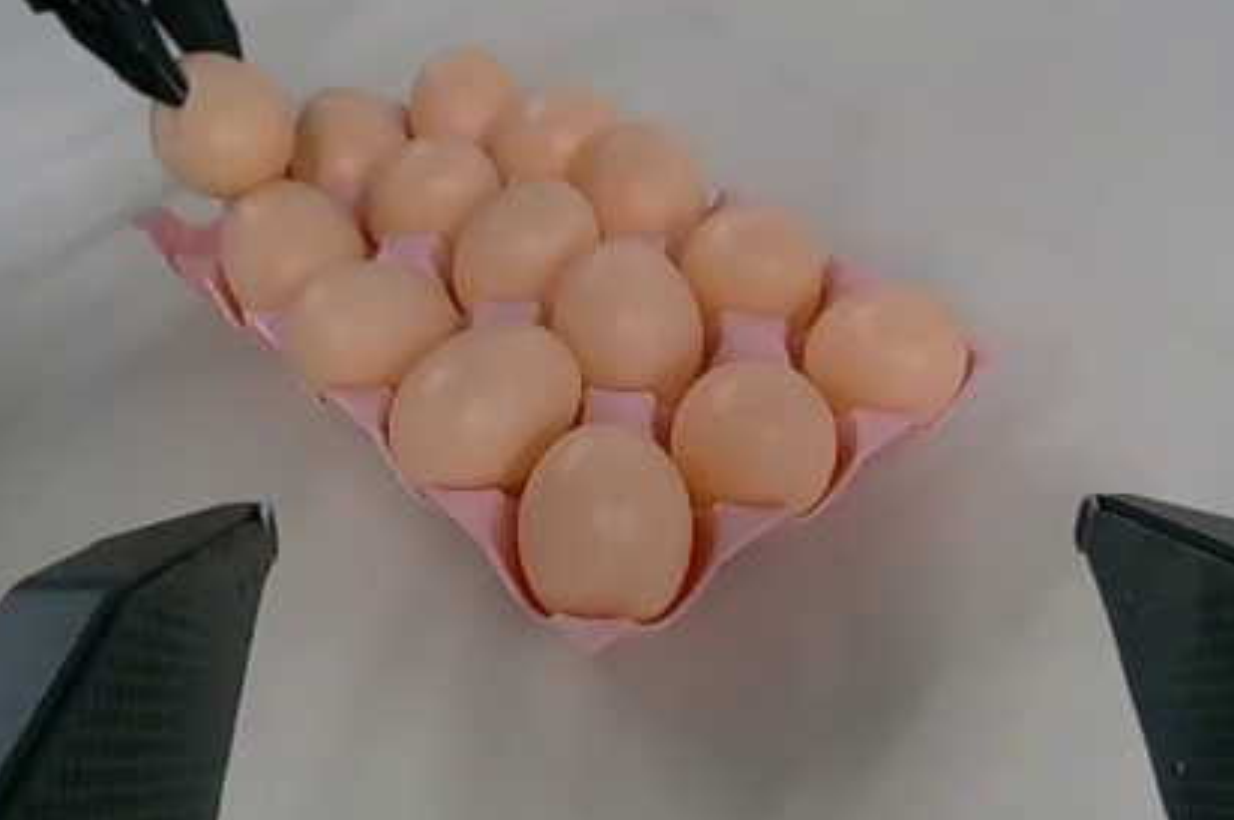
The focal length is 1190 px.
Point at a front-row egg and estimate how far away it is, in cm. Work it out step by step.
Location: (492, 399)
Edges: (393, 407), (579, 407)
Size in the image = 579 - 393 = 186 px
True size ≈ 4.4 cm
Distance = focal length · true size / size in the image = 1190 · 4.4 / 186 = 28.2 cm
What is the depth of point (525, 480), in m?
0.279
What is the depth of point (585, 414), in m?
0.291
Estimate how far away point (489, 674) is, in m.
0.277
